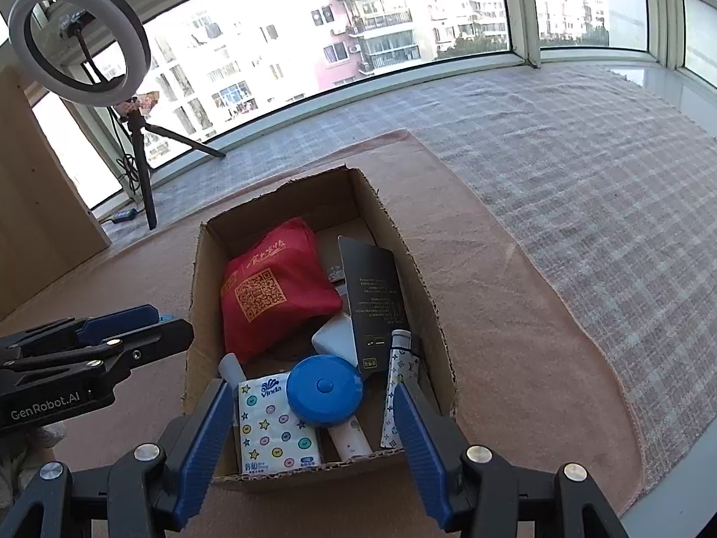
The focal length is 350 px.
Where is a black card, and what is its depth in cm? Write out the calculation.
Location: (370, 269)
Edges: (366, 243), (387, 369)
Span in the image = √((387 - 366)² + (369 - 243)²) = 128 px
Actual span ≈ 9.5 cm
Distance = focal length × actual span / span in the image = 350 × 9.5 / 128 = 26.0 cm
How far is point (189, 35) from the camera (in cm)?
46.6
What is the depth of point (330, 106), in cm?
57.7
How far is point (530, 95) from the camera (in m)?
0.44
